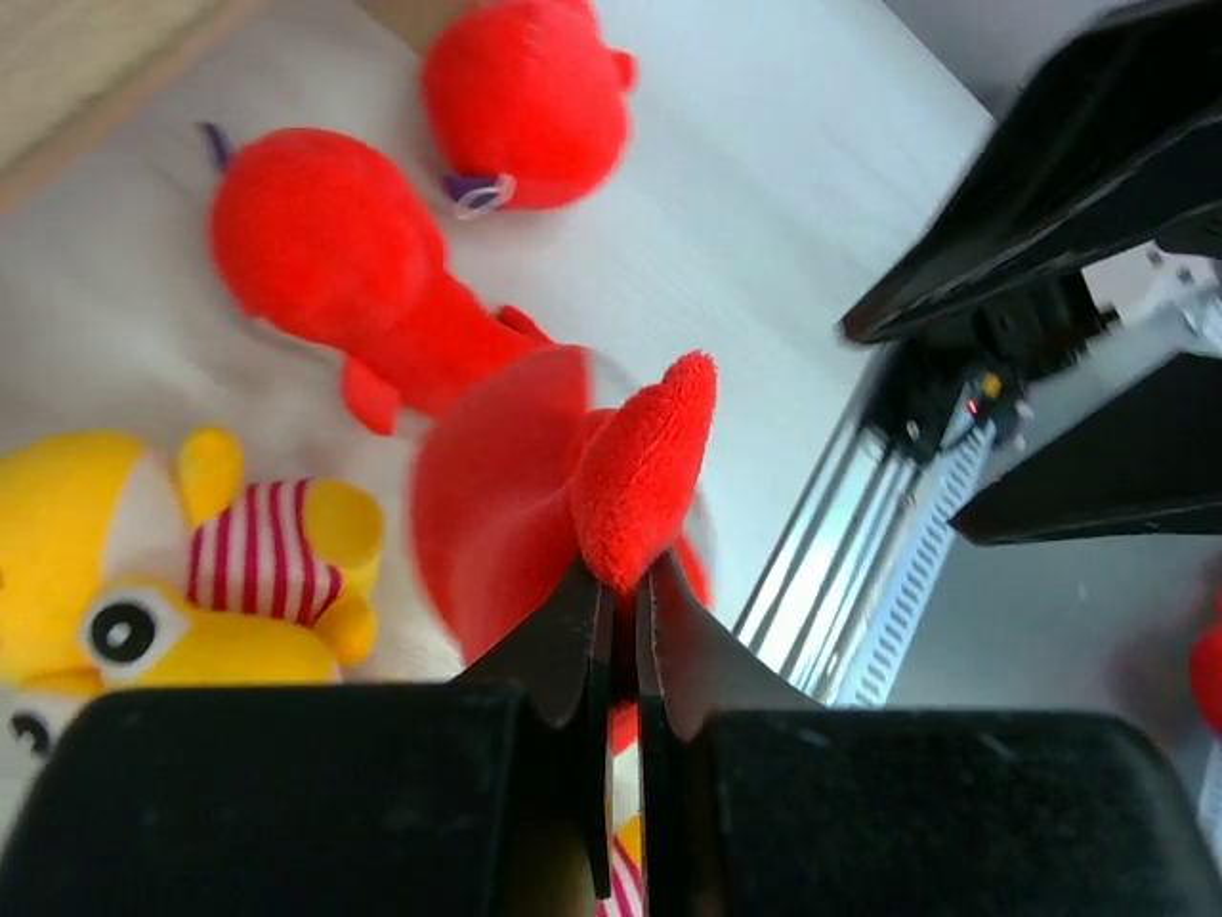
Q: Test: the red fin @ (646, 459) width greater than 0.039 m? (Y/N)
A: N
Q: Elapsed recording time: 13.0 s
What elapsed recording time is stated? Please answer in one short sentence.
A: The stated elapsed recording time is 13.0 s.
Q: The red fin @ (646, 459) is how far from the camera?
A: About 0.125 m from the camera.
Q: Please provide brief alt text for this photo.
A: Black gripper pinching a red plush toy
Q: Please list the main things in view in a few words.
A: Red plush toys, yellow plush toys, black gripper jaws, white surface
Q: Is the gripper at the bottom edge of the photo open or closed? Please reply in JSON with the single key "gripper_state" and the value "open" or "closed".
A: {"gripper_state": "closed"}
